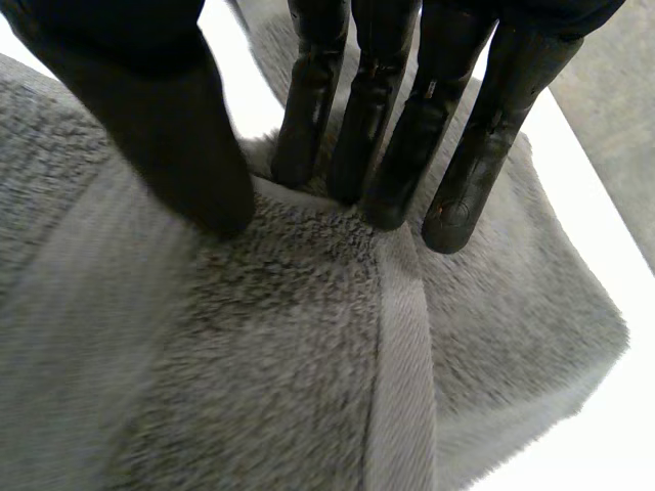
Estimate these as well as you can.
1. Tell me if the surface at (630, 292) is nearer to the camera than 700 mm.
Yes
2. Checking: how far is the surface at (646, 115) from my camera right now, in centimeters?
54.6 cm
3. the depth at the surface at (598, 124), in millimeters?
590 mm
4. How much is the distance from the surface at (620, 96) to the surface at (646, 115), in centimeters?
4.5 cm
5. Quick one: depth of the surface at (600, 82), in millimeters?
590 mm
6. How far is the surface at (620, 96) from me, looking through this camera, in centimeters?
56.9 cm
